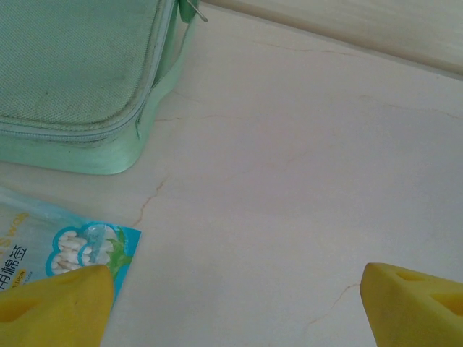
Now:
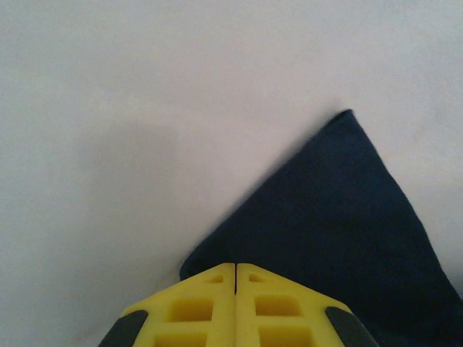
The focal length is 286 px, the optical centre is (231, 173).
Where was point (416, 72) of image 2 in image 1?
[415, 216]
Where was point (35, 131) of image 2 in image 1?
[295, 249]
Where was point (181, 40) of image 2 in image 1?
[330, 217]
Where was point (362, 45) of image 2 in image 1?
[390, 210]
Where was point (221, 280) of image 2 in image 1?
on the gripper
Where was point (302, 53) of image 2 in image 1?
[369, 216]
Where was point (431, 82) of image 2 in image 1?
[423, 220]
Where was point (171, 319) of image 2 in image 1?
on the gripper
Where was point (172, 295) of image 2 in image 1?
on the gripper
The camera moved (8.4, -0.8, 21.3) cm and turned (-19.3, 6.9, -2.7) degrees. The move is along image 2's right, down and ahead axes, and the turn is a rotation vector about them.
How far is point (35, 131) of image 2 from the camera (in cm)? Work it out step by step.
Same point in image 1: (295, 249)
Lens distortion: small
Corrected for the turn = (295, 249) rotated by (19.3, -6.9, 2.7) degrees = (257, 152)
Disparity in x = 257 − 35 = 222 px
Pixels from centre = 257 − 231 = 26 px
Depth = (focal length × move right − pixels from centre × move ahead) ÷ disparity = (286 × 8.4 − 26 × 21.3) ÷ 222 = (2402.4 − 553.8) ÷ 222 = 1848.6 ÷ 222 = 8.3 cm
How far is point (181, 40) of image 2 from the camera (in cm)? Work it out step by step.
Same point in image 1: (330, 217)
Lens distortion: small
Corrected for the turn = (330, 217) rotated by (19.3, -6.9, 2.7) degrees = (293, 124)
Disparity in x = 293 − 181 = 112 px
Pixels from centre = 293 − 231 = 62 px
Depth = (focal length × move right − pixels from centre × move ahead) ÷ disparity = (286 × 8.4 − 62 × 21.3) ÷ 112 = (2402.4 − 1320.6) ÷ 112 = 1081.8 ÷ 112 = 9.7 cm
